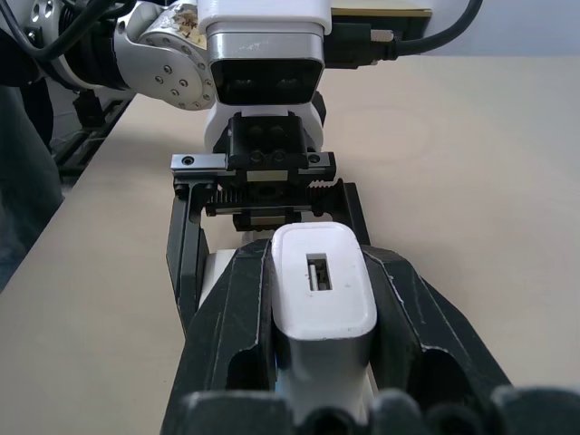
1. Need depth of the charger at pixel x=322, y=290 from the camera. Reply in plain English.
It's 0.076 metres away.
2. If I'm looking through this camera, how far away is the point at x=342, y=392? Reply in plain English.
The camera is 0.079 metres from the point at x=342, y=392.
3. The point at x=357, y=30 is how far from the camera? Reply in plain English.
The camera is 0.137 metres from the point at x=357, y=30.
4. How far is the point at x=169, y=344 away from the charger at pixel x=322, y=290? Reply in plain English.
About 0.105 metres apart.
